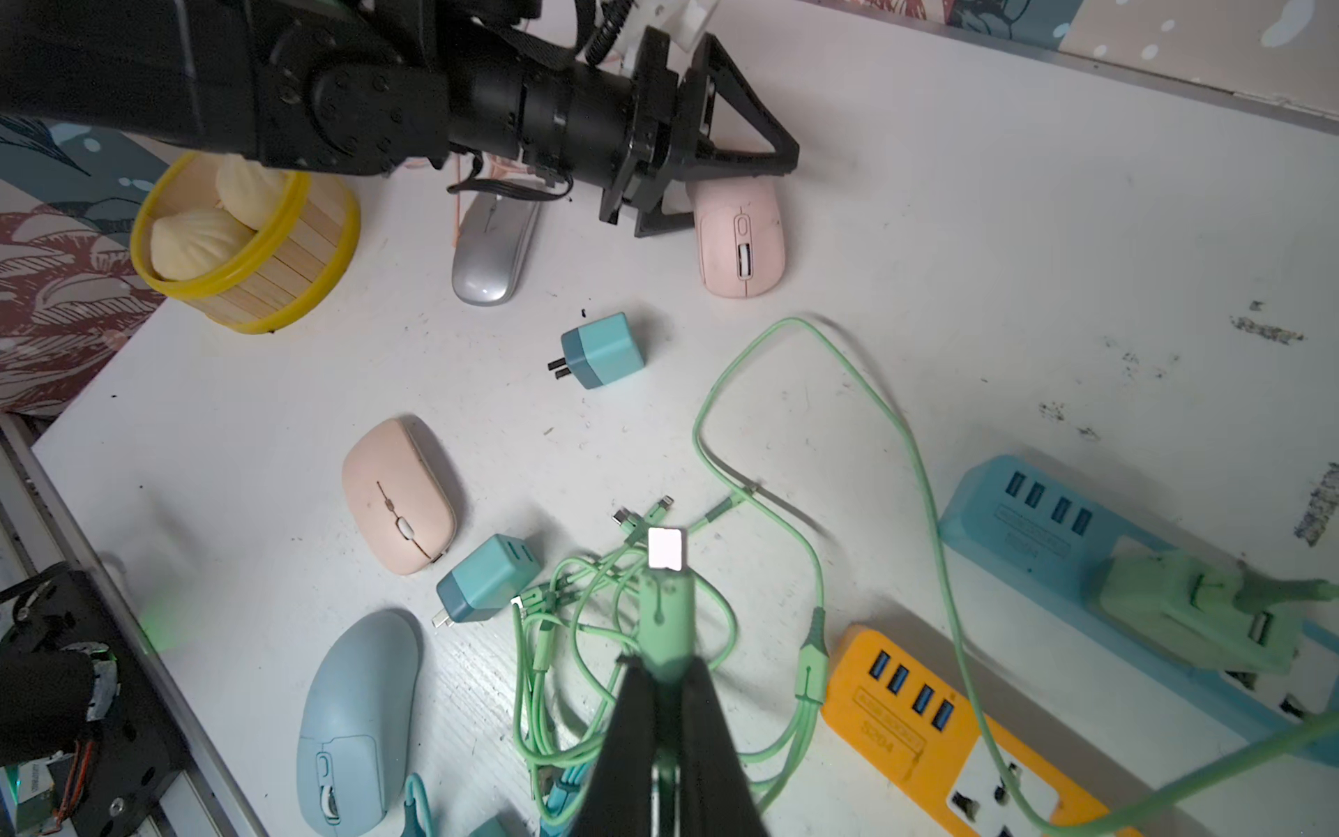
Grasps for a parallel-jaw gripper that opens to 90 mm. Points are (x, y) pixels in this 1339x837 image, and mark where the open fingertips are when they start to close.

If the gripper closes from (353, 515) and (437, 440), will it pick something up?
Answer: Yes

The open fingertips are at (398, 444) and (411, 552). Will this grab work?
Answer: No

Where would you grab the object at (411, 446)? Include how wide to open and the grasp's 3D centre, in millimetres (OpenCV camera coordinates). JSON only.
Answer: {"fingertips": [[370, 566], [463, 480]], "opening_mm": 82, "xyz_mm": [-173, 71, 327]}

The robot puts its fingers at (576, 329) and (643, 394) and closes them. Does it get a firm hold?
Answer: Yes

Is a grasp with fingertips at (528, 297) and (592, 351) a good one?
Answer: No

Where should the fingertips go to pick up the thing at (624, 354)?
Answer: [[561, 371], [660, 348]]

